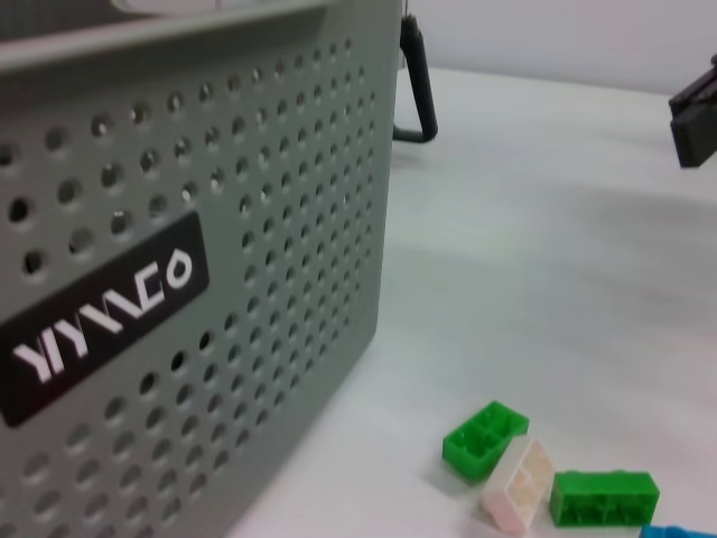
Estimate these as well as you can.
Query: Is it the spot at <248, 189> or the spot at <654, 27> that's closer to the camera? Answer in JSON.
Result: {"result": "spot at <248, 189>"}
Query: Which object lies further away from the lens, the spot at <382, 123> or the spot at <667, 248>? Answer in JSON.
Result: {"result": "spot at <667, 248>"}
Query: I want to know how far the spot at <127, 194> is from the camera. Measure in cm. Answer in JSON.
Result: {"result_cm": 13.9}
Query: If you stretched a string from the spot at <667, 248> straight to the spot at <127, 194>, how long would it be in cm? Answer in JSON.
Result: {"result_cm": 35.7}
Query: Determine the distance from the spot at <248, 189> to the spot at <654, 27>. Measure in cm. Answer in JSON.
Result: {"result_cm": 72.6}
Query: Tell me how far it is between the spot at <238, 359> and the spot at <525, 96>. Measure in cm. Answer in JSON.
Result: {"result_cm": 62.0}
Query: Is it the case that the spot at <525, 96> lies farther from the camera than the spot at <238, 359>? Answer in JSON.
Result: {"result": true}
